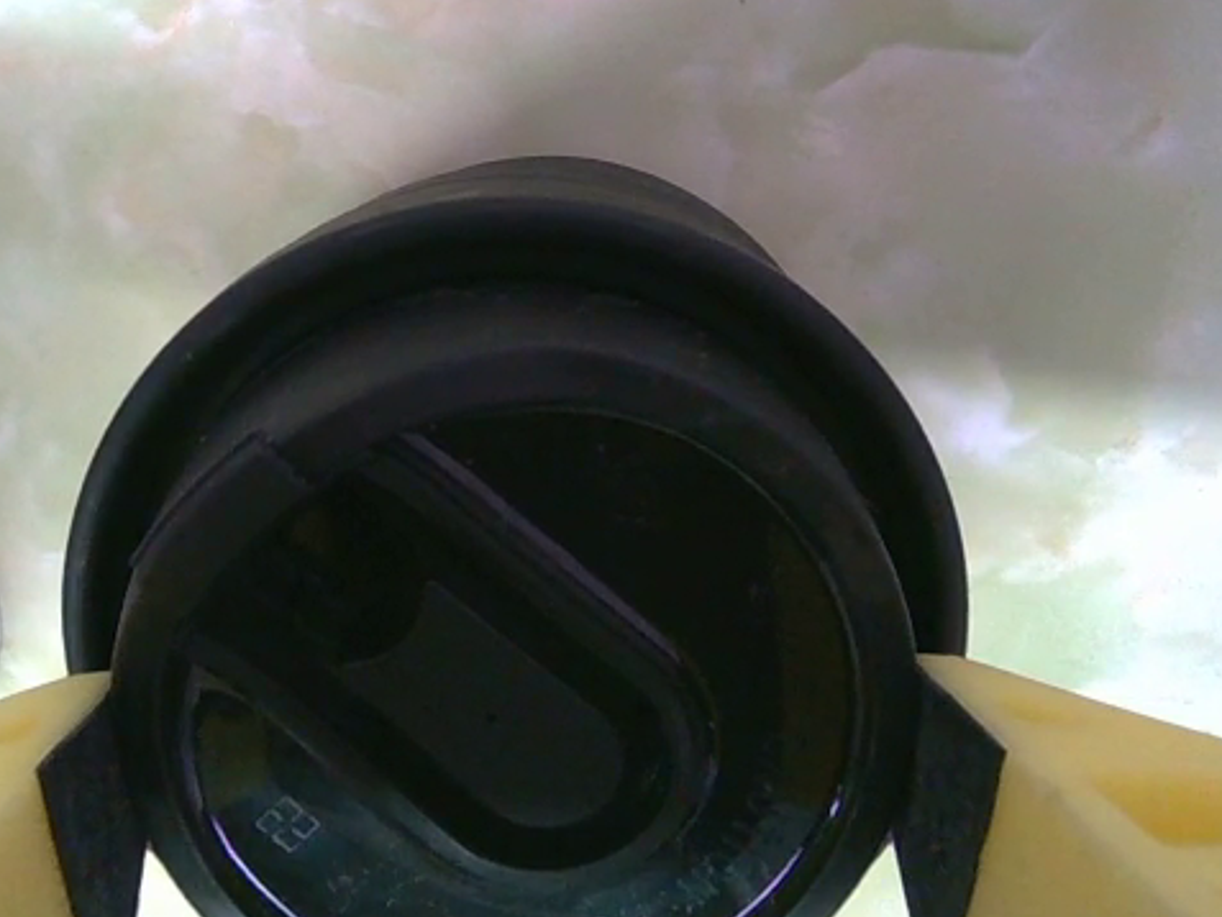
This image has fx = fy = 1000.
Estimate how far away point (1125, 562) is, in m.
0.145
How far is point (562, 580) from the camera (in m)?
0.081
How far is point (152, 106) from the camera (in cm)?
15.2
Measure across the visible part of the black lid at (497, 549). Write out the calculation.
Physical size ≈ 8.4 cm
Edge pixels: (73, 549), (959, 549)
Size in pixels = 959 - 73 = 886 px
